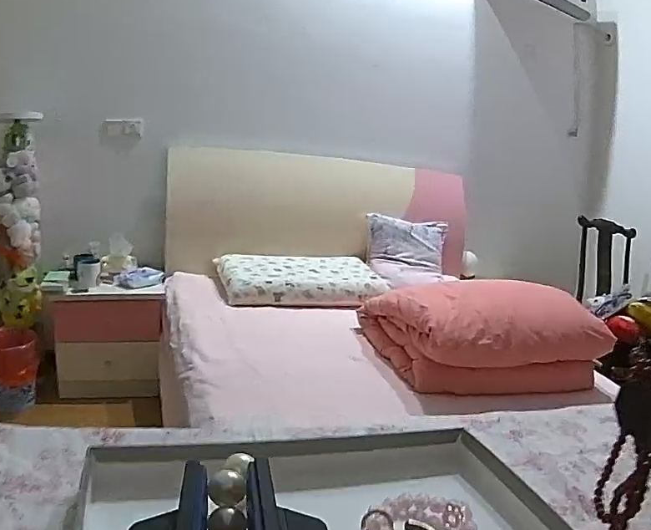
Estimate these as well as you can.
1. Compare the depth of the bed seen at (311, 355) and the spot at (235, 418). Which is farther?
The bed seen at (311, 355)
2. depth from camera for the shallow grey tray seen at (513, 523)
0.35 m
